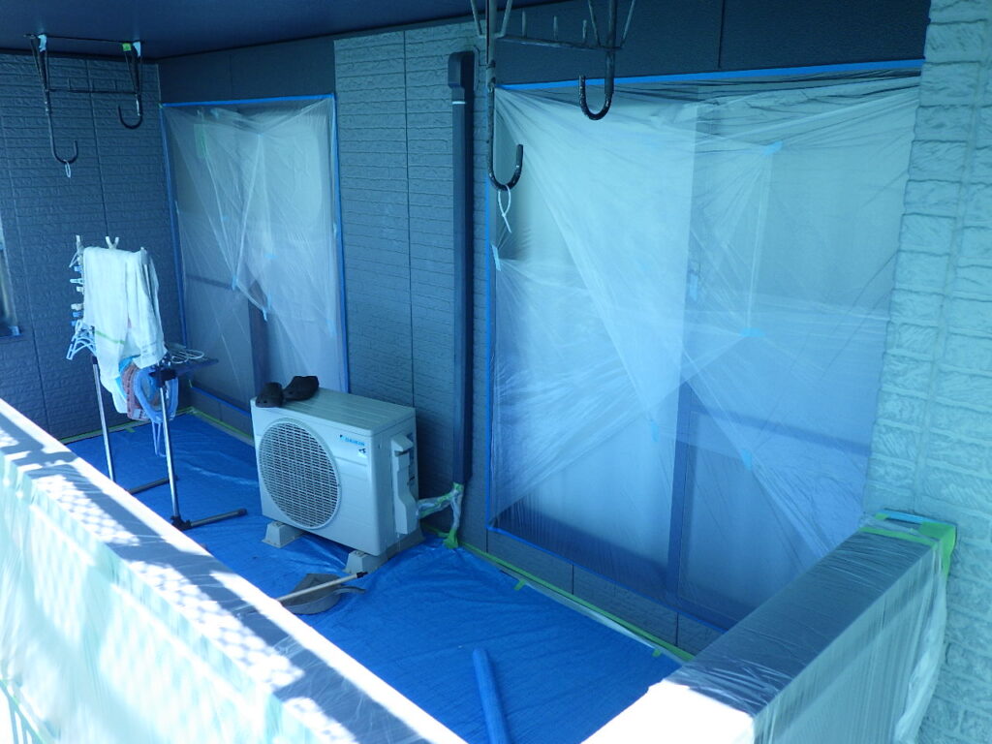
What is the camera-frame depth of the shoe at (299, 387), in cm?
352.1
